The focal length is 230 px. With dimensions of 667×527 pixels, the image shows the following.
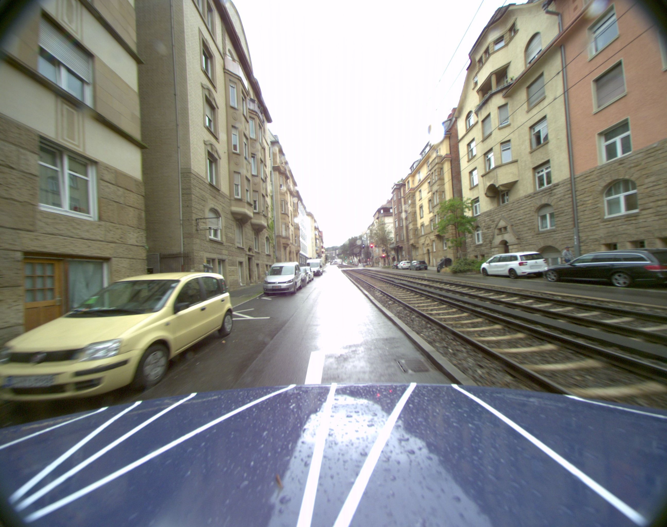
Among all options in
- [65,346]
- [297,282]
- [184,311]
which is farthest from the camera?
[297,282]

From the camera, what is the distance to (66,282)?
20.0 ft

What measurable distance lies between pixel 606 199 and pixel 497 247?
9182 millimetres

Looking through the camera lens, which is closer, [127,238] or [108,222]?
[108,222]

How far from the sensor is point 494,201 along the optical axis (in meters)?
23.3

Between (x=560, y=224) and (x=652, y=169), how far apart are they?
522cm

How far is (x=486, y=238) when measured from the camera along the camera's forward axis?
81.4 feet

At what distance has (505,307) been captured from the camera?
7.35 m

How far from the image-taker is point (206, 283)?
4.92m

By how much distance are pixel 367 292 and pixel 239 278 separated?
9374mm

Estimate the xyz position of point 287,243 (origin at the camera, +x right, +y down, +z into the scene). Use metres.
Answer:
(-6.62, -3.09, 32.43)

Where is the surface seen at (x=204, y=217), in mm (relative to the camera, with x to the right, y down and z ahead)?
(-6974, -2592, 12506)

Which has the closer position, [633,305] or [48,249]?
[48,249]

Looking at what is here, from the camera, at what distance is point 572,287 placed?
34.4 ft

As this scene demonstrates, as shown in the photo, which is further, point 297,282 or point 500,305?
point 297,282

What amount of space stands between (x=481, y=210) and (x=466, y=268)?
8.36 metres

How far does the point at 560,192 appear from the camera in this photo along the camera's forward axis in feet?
53.8

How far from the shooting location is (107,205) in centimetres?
721

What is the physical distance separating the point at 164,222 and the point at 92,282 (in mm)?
5380

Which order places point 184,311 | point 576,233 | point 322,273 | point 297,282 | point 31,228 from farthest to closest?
point 322,273, point 576,233, point 297,282, point 31,228, point 184,311

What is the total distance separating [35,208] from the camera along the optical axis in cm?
548

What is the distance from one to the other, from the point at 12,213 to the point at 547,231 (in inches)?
1032

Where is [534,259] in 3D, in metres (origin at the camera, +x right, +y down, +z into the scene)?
(12.12, -0.39, 14.19)
